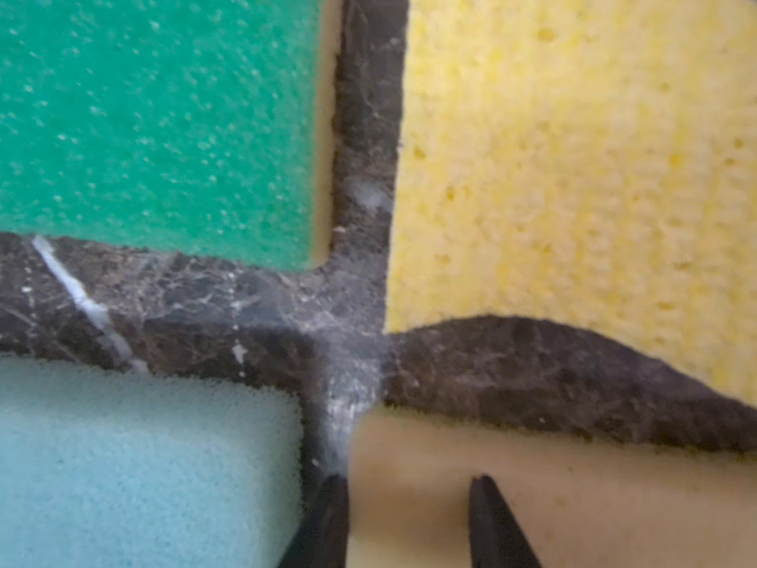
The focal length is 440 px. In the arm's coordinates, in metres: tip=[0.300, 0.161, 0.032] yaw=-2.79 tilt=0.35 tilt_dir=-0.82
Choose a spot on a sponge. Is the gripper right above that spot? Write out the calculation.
Sponge: pixel (89, 50)
Going straight down, the gripper lands at: (407, 500)
Error right in the image ≈ -0.069 m
Error up in the image ≈ 0.089 m
Image right, in the arm's axes = (cos(yaw), sin(yaw)) = (cos(-2.79), sin(-2.79)) = (-0.939, -0.344)
Image up, in the arm's axes = (-sin(yaw), cos(yaw)) = (0.344, -0.939)
Move = error right × image right + error up × image up = -0.069 × (-0.939, -0.344) + 0.089 × (0.344, -0.939) = (0.095, -0.060) m
New position = tip + move = (0.300, 0.161) + (0.095, -0.060) = (0.395, 0.101) m
Distance to move = √(0.095² + (-0.060)²) = 0.112 m
Lined up (within 0.02 m)? 0.112 ≥ 0.02, so no
